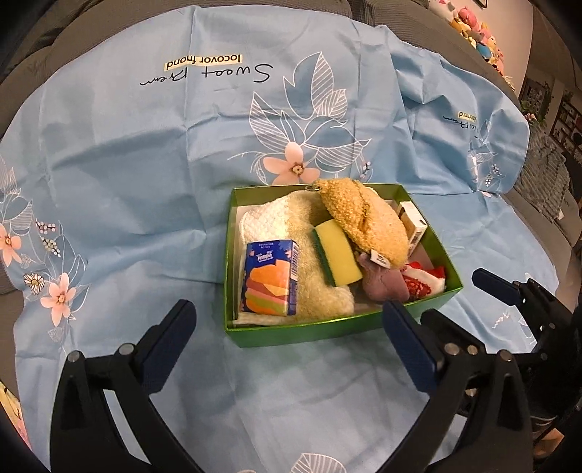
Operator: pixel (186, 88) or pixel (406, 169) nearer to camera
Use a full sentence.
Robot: In the comparison between pixel (186, 88) and pixel (406, 169), the closer to the camera is pixel (186, 88).
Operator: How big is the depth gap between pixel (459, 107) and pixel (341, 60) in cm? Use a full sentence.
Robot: Subtracting the depth of pixel (341, 60) from that of pixel (459, 107) gives 6.9 cm.
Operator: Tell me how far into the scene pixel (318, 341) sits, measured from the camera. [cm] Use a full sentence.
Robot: Pixel (318, 341) sits 23.6 cm from the camera.
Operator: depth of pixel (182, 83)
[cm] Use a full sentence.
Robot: In camera coordinates, pixel (182, 83) has a depth of 19.9 cm.
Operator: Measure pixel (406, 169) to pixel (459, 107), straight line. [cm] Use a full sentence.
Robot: The 3D distance between pixel (406, 169) and pixel (459, 107) comes to 19.7 cm.
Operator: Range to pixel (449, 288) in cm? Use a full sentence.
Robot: Looking through the camera, pixel (449, 288) is about 22.9 cm away.
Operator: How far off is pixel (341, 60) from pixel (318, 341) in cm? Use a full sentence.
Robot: The vector from pixel (318, 341) to pixel (341, 60) has a length of 36.9 cm.
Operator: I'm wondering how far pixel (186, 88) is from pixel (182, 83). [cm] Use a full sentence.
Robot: The real-world distance between pixel (182, 83) and pixel (186, 88) is approximately 1.1 cm.
